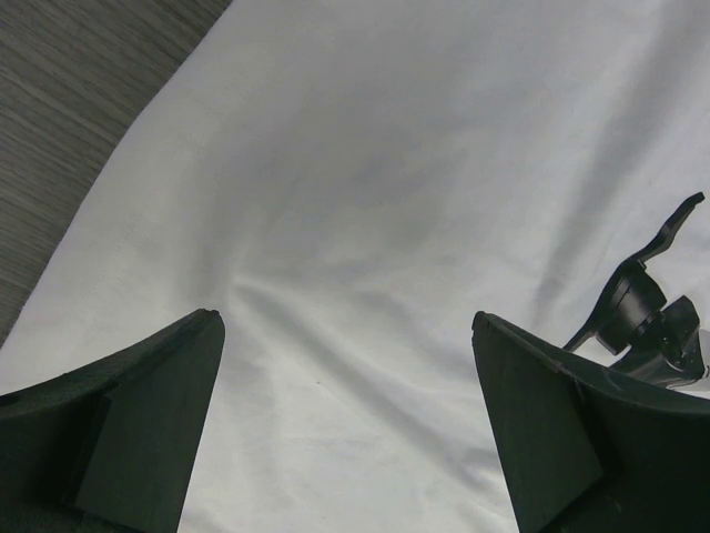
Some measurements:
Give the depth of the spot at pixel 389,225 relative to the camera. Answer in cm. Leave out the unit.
17.5

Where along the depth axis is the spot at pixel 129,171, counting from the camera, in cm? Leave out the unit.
14.9

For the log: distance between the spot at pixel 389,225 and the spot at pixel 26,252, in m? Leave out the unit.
0.134

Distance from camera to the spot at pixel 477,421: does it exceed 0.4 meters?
nope

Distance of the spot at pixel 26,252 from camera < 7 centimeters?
nope

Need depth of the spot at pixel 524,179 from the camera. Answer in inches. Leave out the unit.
7.0

